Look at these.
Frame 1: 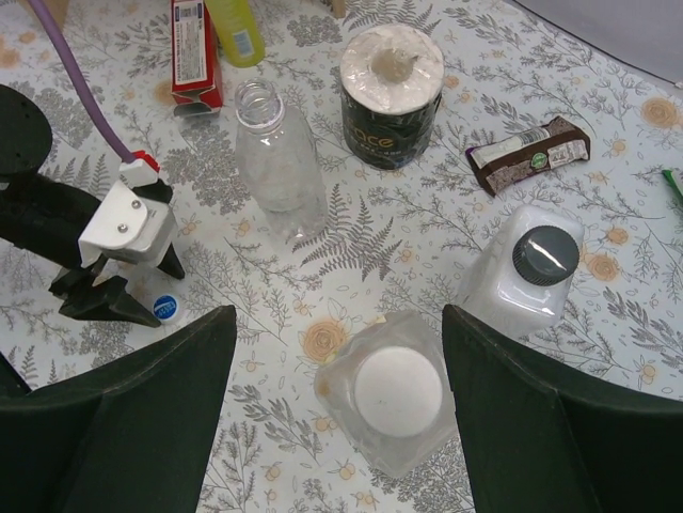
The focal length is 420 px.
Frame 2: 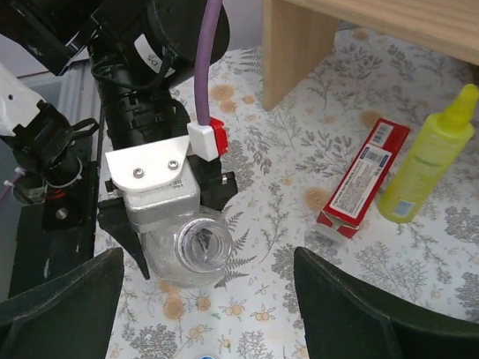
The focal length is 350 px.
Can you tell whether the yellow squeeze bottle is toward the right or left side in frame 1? left
